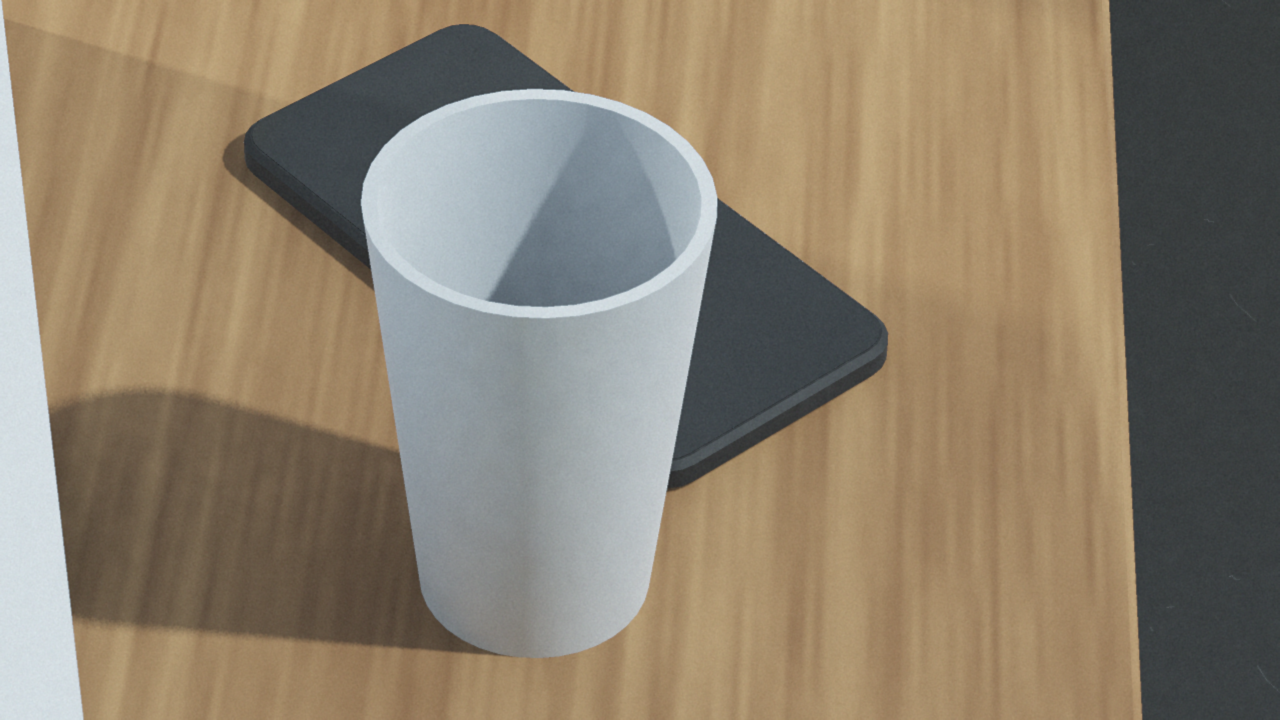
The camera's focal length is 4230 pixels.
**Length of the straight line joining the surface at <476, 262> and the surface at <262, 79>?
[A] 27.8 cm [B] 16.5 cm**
B

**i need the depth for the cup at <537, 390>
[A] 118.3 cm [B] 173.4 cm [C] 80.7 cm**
C

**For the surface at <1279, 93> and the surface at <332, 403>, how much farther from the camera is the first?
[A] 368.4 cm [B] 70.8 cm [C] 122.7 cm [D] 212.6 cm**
C

